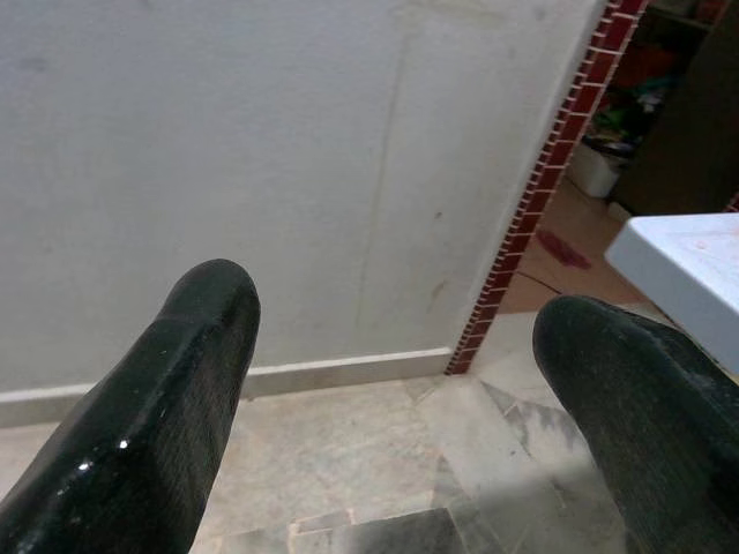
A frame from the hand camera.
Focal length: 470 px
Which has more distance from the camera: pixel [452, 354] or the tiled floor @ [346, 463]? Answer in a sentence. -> Of the tiled floor @ [346, 463] and pixel [452, 354], the one sitting further away is pixel [452, 354].
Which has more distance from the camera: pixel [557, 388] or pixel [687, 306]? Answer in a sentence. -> Of pixel [687, 306] and pixel [557, 388], the one sitting further away is pixel [687, 306].
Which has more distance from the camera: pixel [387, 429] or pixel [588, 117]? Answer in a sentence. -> Of pixel [588, 117] and pixel [387, 429], the one sitting further away is pixel [387, 429].
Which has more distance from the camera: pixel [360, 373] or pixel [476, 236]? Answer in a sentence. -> Of pixel [476, 236] and pixel [360, 373], the one sitting further away is pixel [360, 373].
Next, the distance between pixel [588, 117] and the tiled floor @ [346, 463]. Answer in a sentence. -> The straight-line distance between pixel [588, 117] and the tiled floor @ [346, 463] is 81.7 centimeters.
